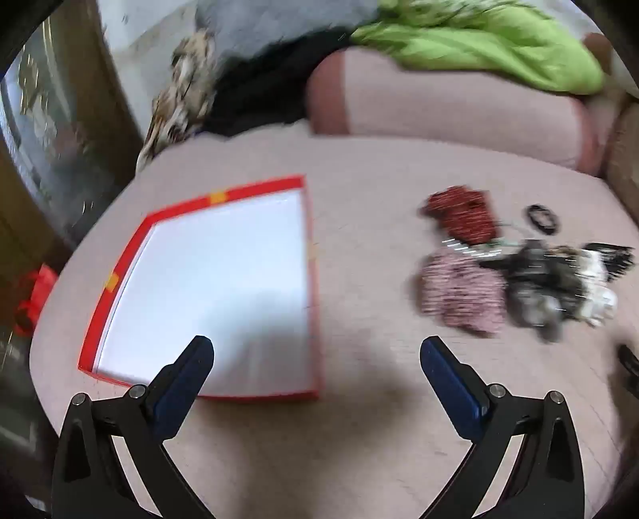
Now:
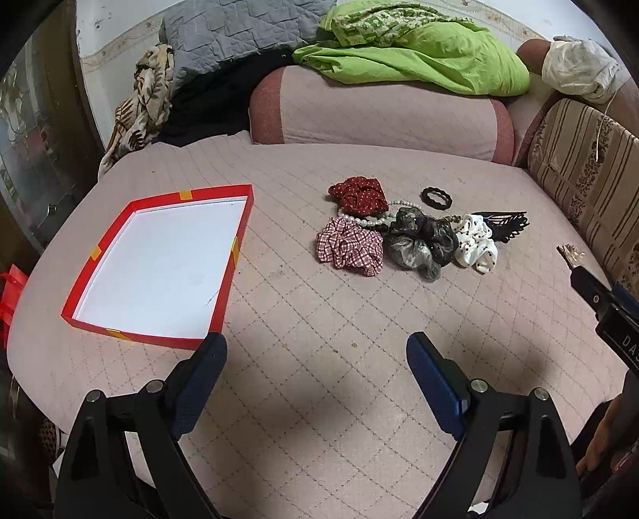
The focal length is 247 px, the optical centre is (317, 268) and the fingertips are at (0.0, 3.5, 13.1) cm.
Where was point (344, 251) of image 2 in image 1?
[461, 303]
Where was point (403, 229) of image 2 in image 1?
[528, 272]
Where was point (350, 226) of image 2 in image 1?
[465, 263]
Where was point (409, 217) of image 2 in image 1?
[535, 255]
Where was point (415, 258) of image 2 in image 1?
[543, 314]
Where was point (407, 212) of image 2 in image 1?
[532, 248]
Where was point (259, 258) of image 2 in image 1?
[340, 302]
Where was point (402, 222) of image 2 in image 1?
[527, 262]
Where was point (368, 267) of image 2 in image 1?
[491, 327]
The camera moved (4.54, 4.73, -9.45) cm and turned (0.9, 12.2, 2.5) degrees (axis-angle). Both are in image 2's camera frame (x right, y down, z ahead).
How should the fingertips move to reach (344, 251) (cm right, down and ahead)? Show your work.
Same point in image 1: (461, 303)
Lens distortion: too large to triangulate
Depth ~ 28.7 cm
Right of the camera = (x - centre x) * depth / focal length = (344 - 317) * 28.7 / 247 = 3.1 cm
Down from the camera = (y - centre y) * depth / focal length = (251 - 268) * 28.7 / 247 = -2.0 cm
From the fingertips = (right, down, depth) - fingertips = (3.1, -2.0, 28.7) - (0.0, 3.5, 13.1) = (3.1, -5.5, 15.6) cm
Between the fingers? no
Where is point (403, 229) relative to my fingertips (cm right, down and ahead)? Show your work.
Same point in image 1: (528, 272)
Lens distortion: too large to triangulate
Depth ~ 29.2 cm
Right of the camera ~ 10.7 cm
Down from the camera ~ -4.9 cm
From the fingertips = (right, down, depth) - fingertips = (10.7, -4.9, 29.2) - (0.0, 3.5, 13.1) = (10.7, -8.4, 16.1) cm
Between the fingers? no
